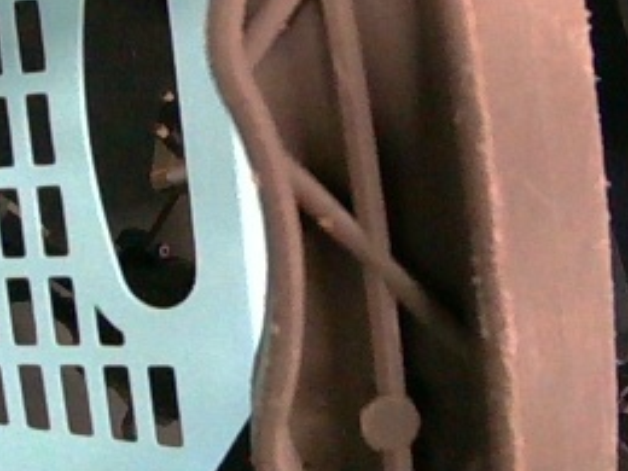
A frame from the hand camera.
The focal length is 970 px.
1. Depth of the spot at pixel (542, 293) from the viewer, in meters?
0.069 m
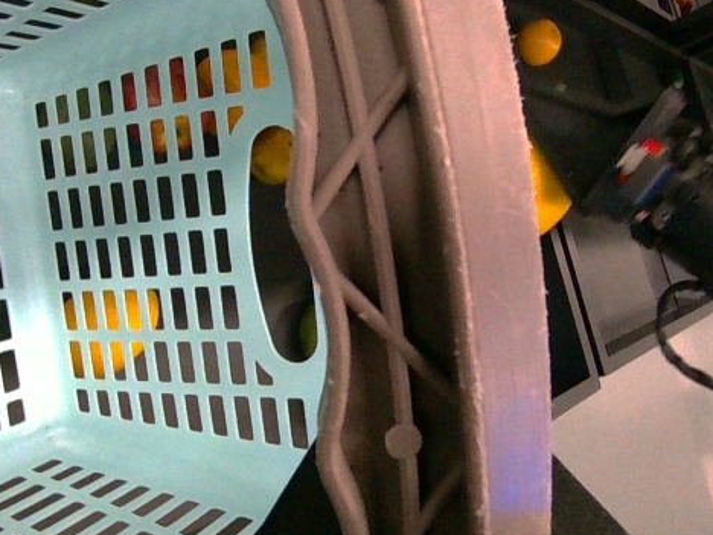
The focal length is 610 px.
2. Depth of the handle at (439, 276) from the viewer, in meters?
0.067 m
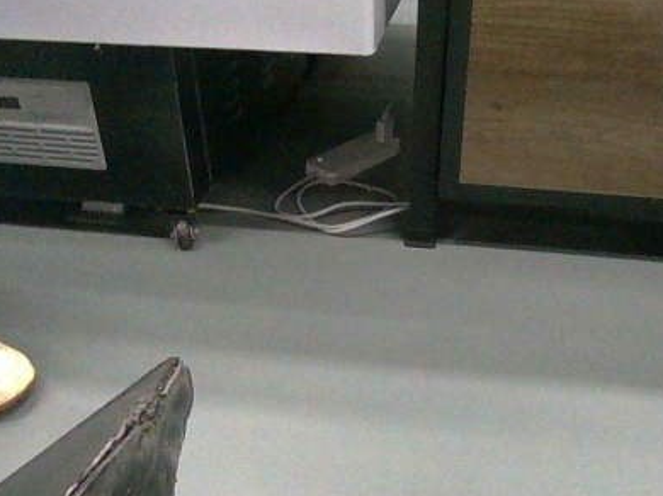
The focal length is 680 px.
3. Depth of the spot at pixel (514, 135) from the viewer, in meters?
0.966 m
